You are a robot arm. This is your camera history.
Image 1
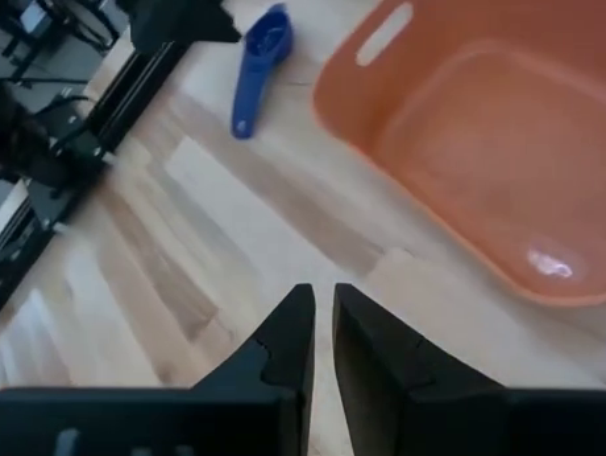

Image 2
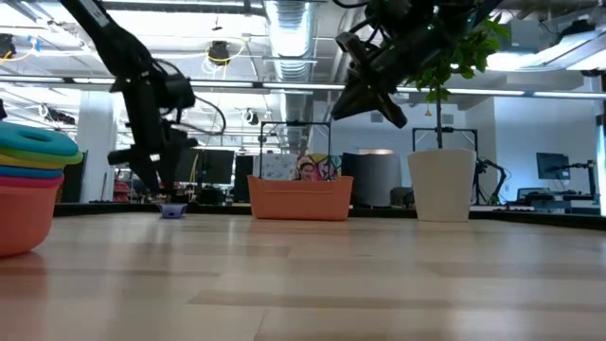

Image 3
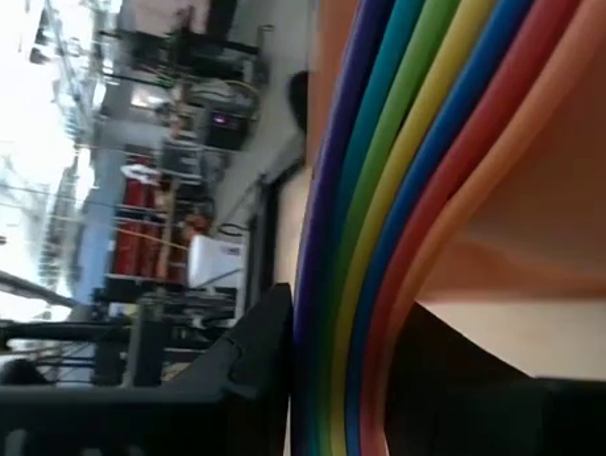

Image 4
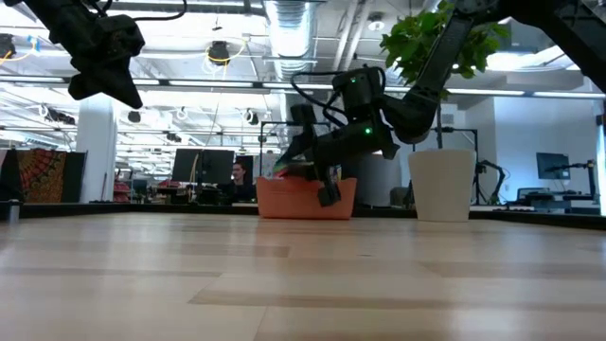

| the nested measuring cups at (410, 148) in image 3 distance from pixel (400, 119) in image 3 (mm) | 5 |
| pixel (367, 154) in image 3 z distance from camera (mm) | 69 |
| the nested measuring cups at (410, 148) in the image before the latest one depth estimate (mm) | 67 |
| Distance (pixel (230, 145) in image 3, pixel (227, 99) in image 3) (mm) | 490 |
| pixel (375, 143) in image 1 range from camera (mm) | 327 |
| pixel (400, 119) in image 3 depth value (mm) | 66 |
